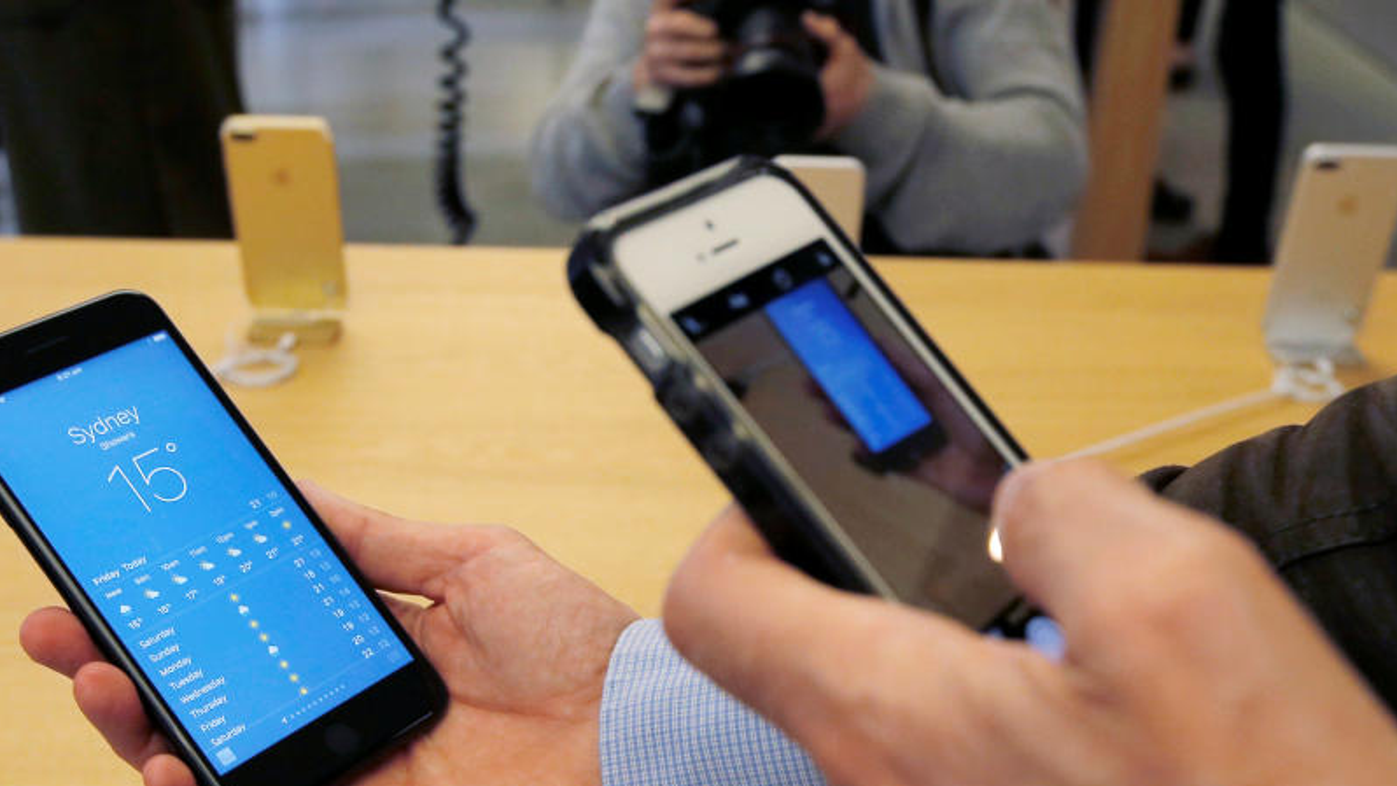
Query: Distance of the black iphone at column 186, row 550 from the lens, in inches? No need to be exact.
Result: 23 in.
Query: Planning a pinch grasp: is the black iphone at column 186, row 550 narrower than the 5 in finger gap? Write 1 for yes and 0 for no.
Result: 1
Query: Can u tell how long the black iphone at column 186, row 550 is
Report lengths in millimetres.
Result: 152 mm.
